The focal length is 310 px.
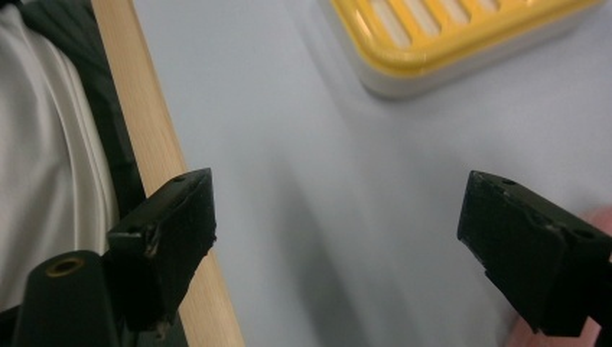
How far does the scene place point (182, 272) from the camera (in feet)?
0.224

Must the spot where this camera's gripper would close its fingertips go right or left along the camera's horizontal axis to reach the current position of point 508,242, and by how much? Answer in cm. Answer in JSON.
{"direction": "right", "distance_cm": 3.9}

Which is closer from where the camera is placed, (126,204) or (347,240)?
(347,240)

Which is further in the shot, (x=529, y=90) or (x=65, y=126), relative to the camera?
(x=65, y=126)

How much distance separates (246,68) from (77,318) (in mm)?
159

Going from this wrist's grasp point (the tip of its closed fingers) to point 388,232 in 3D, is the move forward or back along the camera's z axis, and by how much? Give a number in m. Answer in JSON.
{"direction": "forward", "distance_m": 0.039}

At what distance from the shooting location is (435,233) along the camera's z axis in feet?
0.489

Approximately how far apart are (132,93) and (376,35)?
0.468 ft

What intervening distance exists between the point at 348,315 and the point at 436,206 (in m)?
0.067

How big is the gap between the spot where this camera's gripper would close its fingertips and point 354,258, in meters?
0.052

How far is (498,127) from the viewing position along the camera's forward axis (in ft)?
0.523

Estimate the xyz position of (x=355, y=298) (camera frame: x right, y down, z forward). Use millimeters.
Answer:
(23, 58, 145)

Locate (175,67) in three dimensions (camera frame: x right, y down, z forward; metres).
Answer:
(-0.077, -0.063, 0.186)

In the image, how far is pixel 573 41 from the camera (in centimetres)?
16.8

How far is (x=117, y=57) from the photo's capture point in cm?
19.1

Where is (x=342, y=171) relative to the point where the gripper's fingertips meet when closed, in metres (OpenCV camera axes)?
(0.010, -0.007, 0.048)

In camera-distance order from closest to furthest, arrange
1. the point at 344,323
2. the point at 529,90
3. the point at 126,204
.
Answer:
the point at 344,323
the point at 529,90
the point at 126,204

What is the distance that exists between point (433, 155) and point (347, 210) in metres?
0.052

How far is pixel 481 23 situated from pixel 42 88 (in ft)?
0.828

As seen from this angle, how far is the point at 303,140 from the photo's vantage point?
167 millimetres

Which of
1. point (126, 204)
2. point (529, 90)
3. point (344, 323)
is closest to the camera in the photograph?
point (344, 323)

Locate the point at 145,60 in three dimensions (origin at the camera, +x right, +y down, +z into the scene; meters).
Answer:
(-0.097, -0.068, 0.189)

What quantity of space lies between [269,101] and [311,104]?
0.077 ft

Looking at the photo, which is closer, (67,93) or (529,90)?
(529,90)

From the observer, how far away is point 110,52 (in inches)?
7.56

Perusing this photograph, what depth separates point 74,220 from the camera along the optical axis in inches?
7.10

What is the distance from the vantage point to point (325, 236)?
153mm
